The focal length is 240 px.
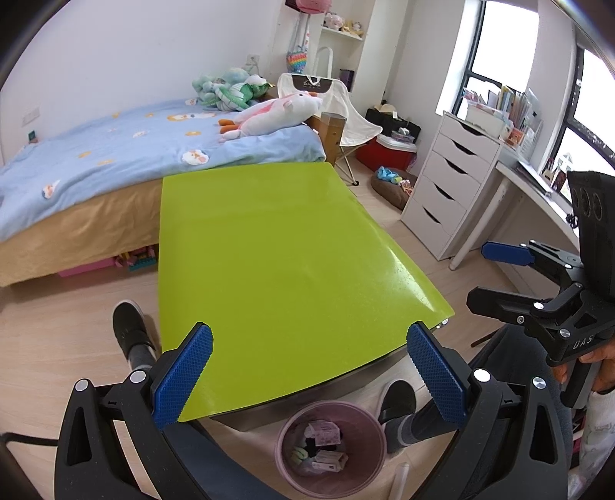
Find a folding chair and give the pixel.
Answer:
[346,115]

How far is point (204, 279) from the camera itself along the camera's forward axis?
334mm

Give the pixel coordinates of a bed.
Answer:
(115, 154)

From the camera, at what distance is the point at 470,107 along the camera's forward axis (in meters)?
0.770

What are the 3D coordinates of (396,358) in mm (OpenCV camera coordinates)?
(170, 193, 416)

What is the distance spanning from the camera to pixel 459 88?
122.4cm

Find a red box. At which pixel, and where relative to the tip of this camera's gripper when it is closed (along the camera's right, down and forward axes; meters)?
[388, 150], offset (0.582, -0.852, 1.429)

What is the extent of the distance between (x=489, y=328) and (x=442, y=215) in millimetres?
606

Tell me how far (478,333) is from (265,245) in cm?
98.1

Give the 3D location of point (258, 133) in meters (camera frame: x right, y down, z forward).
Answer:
(-0.168, -0.411, 0.677)

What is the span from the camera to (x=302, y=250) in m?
0.415

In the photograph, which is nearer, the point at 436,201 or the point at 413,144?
the point at 436,201

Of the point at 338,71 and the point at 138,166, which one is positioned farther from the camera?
the point at 338,71

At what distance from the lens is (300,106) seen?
67.4 cm

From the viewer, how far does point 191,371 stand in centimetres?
8.2

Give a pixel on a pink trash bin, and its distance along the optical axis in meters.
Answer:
(333, 448), 0.458 meters

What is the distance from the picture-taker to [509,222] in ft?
3.496

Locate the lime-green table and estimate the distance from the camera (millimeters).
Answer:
[277, 250], 403 millimeters

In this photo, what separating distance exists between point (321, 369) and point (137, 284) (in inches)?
31.21

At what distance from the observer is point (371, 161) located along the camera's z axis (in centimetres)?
171.7

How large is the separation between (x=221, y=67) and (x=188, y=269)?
1.582 meters
